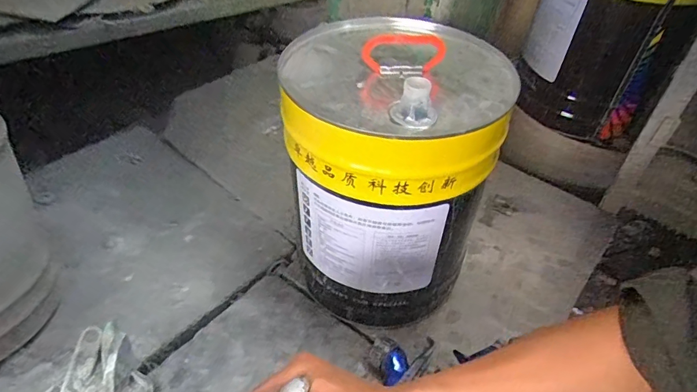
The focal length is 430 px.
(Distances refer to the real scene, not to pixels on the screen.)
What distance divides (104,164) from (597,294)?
0.929 metres

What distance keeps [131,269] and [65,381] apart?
0.822 feet

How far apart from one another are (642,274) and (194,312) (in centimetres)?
73.0

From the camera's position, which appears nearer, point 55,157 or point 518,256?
point 518,256

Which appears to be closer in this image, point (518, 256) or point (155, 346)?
point (155, 346)

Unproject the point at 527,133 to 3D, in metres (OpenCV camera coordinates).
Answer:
(0.355, -0.125, 0.847)

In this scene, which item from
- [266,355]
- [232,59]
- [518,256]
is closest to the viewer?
[266,355]

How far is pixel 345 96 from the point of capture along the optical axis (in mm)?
448

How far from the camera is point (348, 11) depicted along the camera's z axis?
922 millimetres

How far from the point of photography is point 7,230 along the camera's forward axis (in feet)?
1.754

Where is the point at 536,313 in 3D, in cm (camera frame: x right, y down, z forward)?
(28.3, 17.6, 63.7)

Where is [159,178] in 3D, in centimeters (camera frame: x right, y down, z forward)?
(-35.4, -3.3, 83.5)

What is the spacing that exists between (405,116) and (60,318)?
0.550 metres

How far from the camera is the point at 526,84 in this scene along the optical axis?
0.791 metres

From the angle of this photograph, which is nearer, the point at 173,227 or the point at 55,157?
the point at 173,227

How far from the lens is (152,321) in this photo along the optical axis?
0.617 metres

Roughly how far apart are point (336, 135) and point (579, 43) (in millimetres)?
510

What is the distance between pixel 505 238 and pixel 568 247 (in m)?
0.105

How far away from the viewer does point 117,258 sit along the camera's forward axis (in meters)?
0.694

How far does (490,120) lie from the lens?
0.417 m

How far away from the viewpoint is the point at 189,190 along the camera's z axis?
81.0cm

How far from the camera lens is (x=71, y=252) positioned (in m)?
0.687

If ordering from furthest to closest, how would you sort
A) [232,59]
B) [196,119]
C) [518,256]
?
[232,59] > [196,119] > [518,256]
